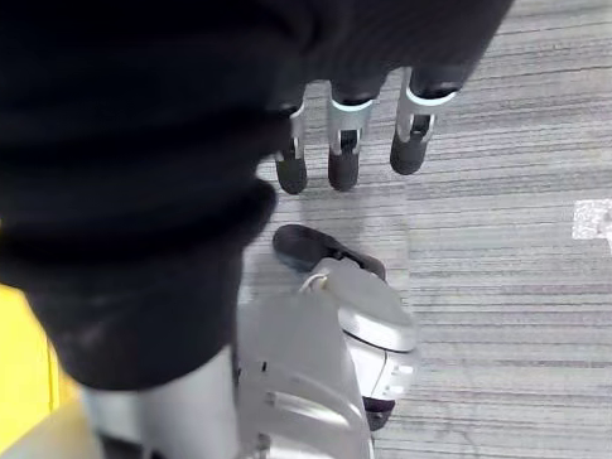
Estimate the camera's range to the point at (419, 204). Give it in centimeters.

62.7 cm

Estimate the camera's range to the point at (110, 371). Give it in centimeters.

7.1 cm

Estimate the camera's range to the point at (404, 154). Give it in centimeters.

21.9 cm

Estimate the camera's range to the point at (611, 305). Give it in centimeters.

59.1 cm

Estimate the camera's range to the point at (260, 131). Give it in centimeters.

7.0 cm

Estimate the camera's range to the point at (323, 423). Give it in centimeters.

15.9 cm

